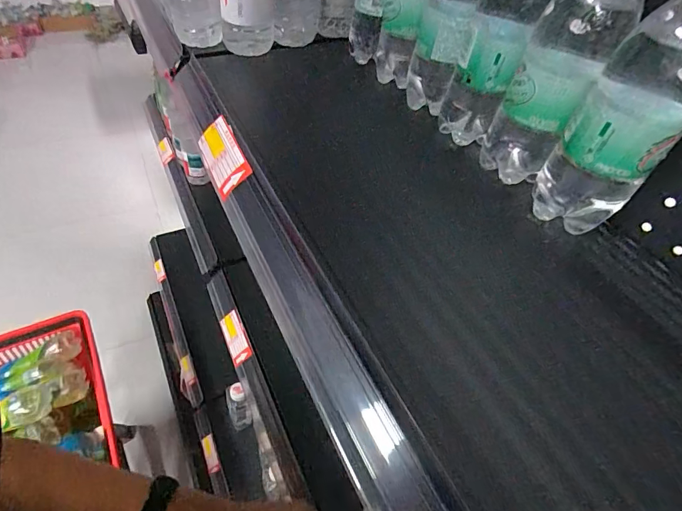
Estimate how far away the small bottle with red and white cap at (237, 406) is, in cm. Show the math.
Endpoints: (232, 384), (243, 429)
True size ≈ 11.9 cm
Size in the image = √((243 - 232)² + (429 - 384)²) = 46 px
Focal length ≈ 410 px
Distance from the camera = focal length · true size / size in the image = 410 · 11.9 / 46 = 106.1 cm
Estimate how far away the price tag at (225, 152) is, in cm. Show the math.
Endpoints: (221, 115), (224, 201)
True size ≈ 7.9 cm
Size in the image = √((224 - 221)² + (201 - 115)²) = 86 px
Distance from the camera = focal length · true size / size in the image = 410 · 7.9 / 86 = 37.7 cm
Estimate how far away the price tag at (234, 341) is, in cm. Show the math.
Endpoints: (227, 313), (244, 361)
True size ≈ 8.7 cm
Size in the image = √((244 - 227)² + (361 - 313)²) = 51 px
Distance from the camera = focal length · true size / size in the image = 410 · 8.7 / 51 = 69.9 cm
